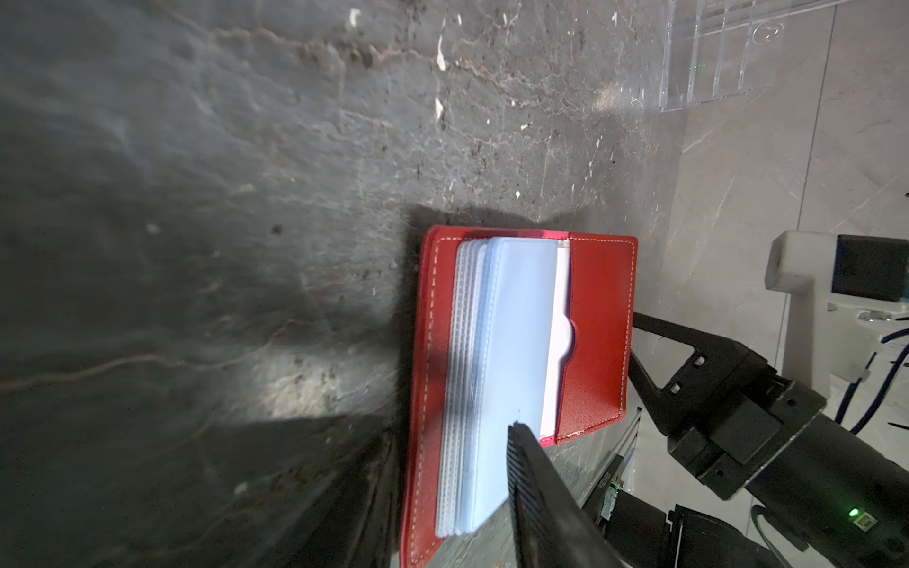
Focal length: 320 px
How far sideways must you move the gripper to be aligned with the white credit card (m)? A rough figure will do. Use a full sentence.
Seen from the wrist camera, the white credit card is offset from the fingertips by 0.05 m to the right.

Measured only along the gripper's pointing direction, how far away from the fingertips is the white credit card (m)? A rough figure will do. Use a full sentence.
The approach-axis offset between the TCP and the white credit card is 0.05 m.

